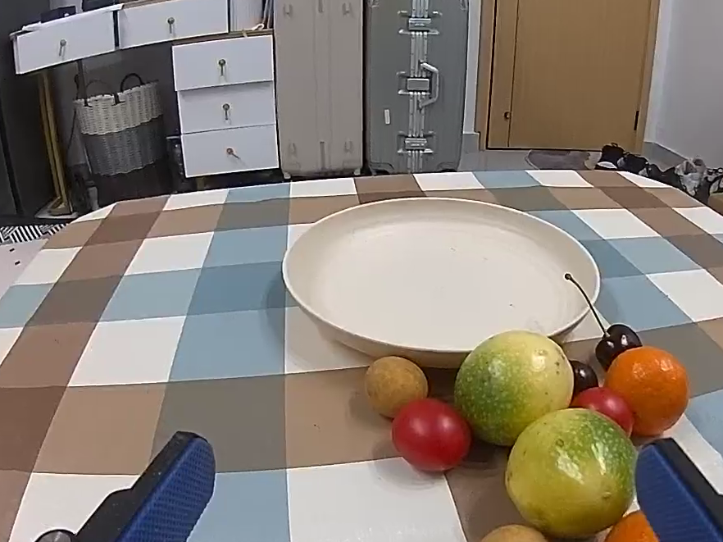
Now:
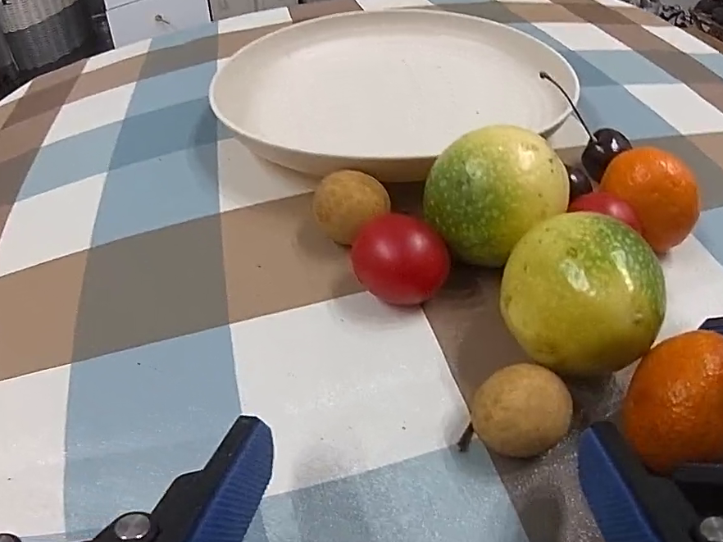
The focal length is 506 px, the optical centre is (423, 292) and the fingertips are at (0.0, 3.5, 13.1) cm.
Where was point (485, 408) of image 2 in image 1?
out of view
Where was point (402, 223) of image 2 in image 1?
[435, 407]
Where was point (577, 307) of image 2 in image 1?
[560, 485]
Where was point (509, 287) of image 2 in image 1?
[512, 466]
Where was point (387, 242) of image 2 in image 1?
[421, 421]
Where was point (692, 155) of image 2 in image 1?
[699, 342]
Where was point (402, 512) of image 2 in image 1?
out of view
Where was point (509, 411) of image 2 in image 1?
out of view
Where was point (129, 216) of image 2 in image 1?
[204, 362]
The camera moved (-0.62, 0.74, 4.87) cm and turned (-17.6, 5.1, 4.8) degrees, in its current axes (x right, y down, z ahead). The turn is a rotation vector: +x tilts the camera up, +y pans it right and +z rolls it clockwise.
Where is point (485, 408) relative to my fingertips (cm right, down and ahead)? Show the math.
In image 1: out of view, so can't triangulate
Depth ~ 14.6 cm
Right of the camera = (x - centre x) * depth / focal length = (485 - 423) * 14.6 / 506 = 1.8 cm
Down from the camera = (y - centre y) * depth / focal length = (408 - 292) * 14.6 / 506 = 3.3 cm
From the fingertips = (right, down, depth) - fingertips = (1.8, 3.3, 14.6) - (0.0, 3.5, 13.1) = (1.8, -0.2, 1.5) cm
Between the fingers? maybe
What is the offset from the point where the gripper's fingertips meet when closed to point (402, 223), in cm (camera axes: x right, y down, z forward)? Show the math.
In image 1: (435, 407)
Lens distortion: too large to triangulate
Depth ~ 18.8 cm
Right of the camera = (x - centre x) * depth / focal length = (402 - 423) * 18.8 / 506 = -0.8 cm
Down from the camera = (y - centre y) * depth / focal length = (223 - 292) * 18.8 / 506 = -2.6 cm
From the fingertips = (right, down, depth) - fingertips = (-0.8, -2.6, 18.8) - (0.0, 3.5, 13.1) = (-0.8, -6.1, 5.7) cm
Between the fingers? no
